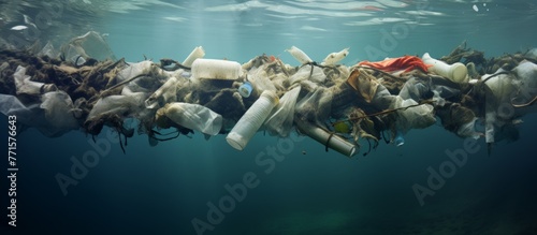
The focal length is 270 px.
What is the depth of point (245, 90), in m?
3.508
